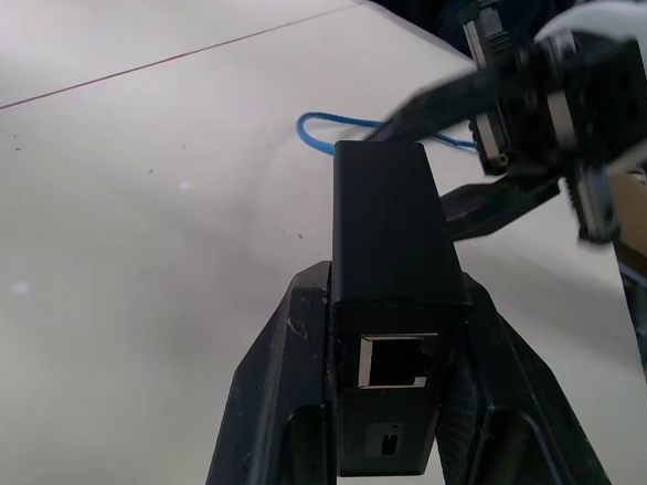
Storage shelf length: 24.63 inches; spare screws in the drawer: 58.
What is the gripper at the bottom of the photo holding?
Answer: A black box with a square port
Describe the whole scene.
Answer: A black gripper reaches in from the bottom over a white table and holds a black box-shaped item with a port in its end. Another dark robotic gripper, partly blurred, comes in from the upper right and reaches the far end of the item. A blue cord lies on the table behind them, and a thin red line runs across the surface at the upper left.
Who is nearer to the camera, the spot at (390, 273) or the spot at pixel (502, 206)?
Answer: the spot at (390, 273)
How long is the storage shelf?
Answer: 24.63 inches
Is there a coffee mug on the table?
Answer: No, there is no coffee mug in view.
